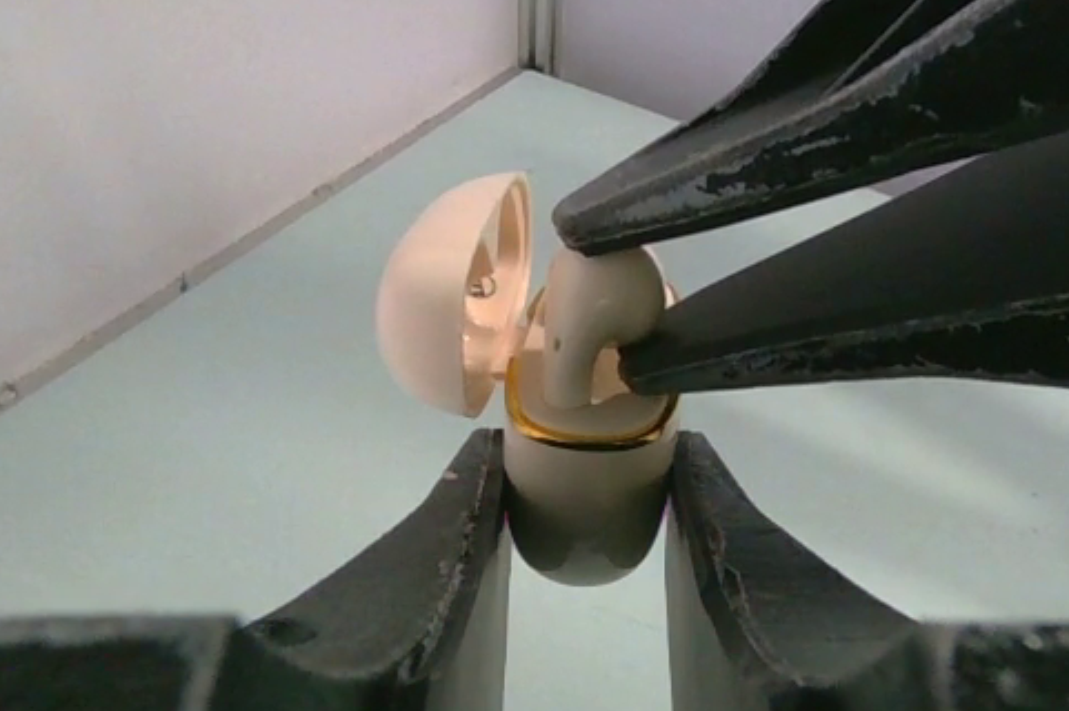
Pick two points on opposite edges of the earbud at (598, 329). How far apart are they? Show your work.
Actual size ≈ 1.3 cm
Edge pixels: (545, 329), (652, 329)
Apparent size = 652 - 545 = 107 px
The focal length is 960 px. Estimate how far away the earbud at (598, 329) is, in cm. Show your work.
Depth = focal length × actual size / apparent size = 960 × 1.3 / 107 = 11.7 cm
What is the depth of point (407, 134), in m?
0.80
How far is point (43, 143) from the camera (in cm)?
53.6
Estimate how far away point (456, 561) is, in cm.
9.3
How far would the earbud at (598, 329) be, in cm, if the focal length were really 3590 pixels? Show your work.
Depth = focal length × actual size / apparent size = 3590 × 1.3 / 107 = 43.6 cm
